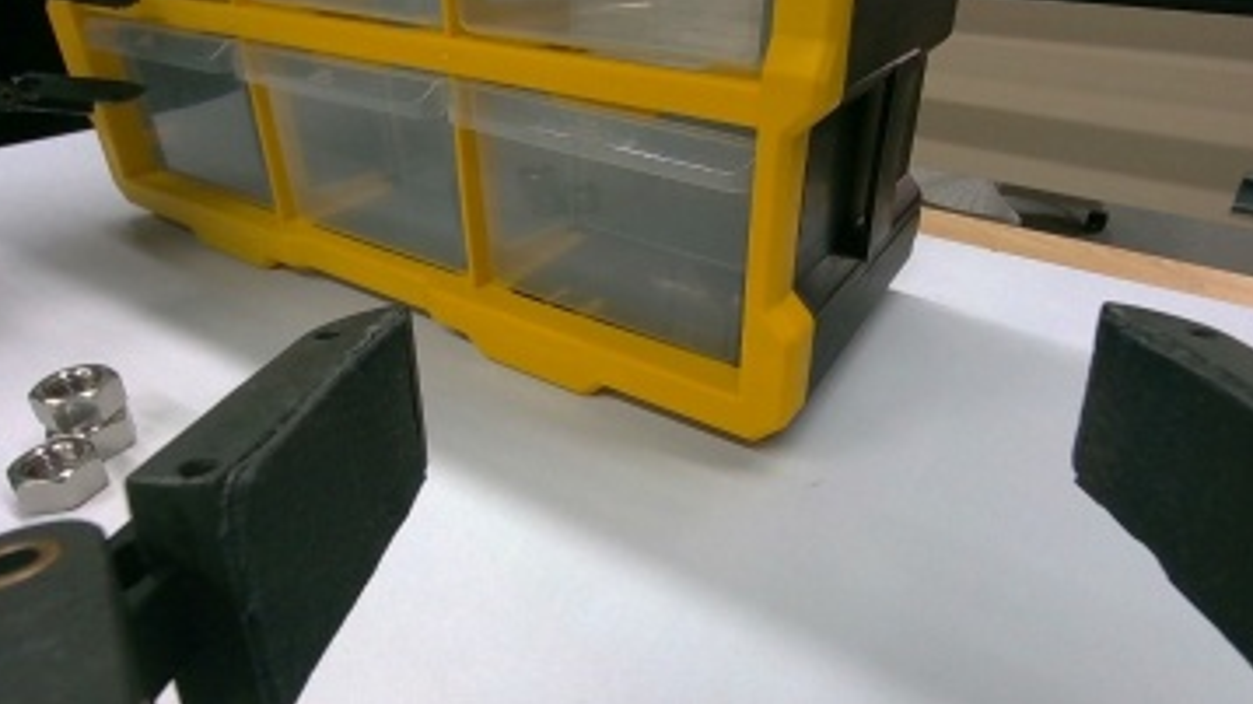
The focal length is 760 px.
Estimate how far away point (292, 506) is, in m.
0.069
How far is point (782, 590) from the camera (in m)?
0.202
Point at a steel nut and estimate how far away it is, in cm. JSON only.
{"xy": [54, 474], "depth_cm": 22.3}
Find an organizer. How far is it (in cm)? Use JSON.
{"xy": [530, 103], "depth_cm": 24.2}
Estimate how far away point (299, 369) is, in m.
0.079
